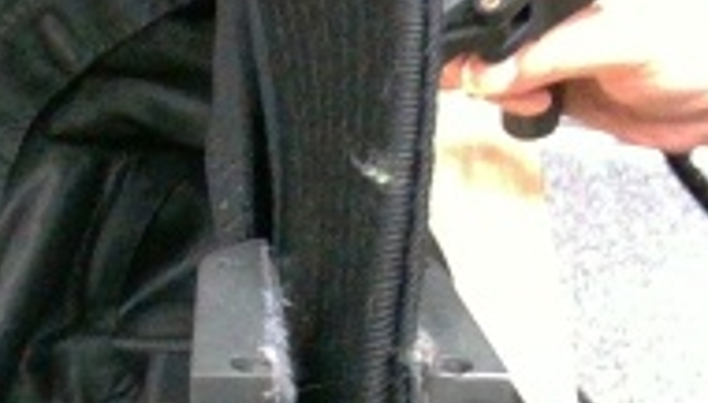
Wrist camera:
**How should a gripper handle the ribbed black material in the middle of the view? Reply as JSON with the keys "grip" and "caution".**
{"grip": "close gently but firmly on the folded material", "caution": "move slowly so it does not snag or slip"}

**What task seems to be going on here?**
Handling a black fabric item

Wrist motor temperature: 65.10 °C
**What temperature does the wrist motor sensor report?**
The wrist motor sensor reports 65.10 °C.

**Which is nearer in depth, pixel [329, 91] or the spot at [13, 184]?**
pixel [329, 91]

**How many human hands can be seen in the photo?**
One human hand can be seen.

